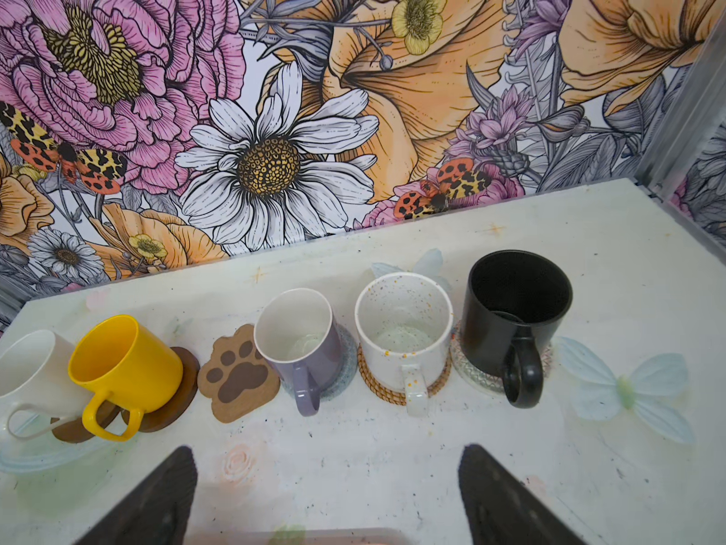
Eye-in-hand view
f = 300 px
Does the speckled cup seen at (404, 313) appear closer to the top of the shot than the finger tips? Yep.
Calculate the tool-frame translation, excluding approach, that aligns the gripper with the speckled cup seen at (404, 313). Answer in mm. It's 93 mm right and 97 mm down.
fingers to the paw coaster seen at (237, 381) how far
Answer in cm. Around 32.9 cm, I'd say.
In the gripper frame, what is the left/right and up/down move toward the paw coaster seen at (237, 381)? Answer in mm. It's 112 mm left and 191 mm down.
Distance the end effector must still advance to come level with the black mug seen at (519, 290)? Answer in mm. Roughly 214 mm ahead of the tips.
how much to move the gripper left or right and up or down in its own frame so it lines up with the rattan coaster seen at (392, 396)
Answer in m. Go 0.075 m right and 0.164 m down.
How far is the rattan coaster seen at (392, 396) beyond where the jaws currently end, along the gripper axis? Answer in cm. 18.9 cm ahead.
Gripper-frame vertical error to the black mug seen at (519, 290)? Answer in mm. Move 55 mm down.
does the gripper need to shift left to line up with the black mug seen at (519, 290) Nope
